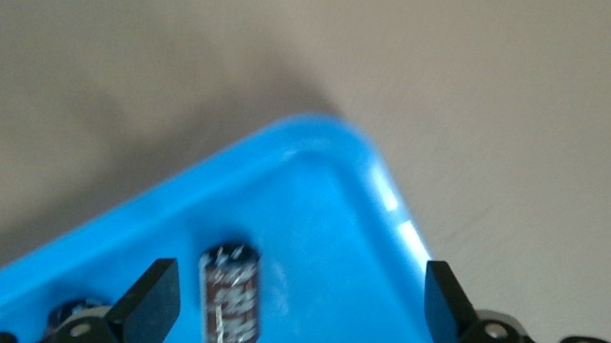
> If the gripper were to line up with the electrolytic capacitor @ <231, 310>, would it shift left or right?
Left.
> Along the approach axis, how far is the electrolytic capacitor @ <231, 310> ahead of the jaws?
28 mm.
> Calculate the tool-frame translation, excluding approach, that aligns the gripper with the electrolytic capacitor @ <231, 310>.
35 mm left, 27 mm down.
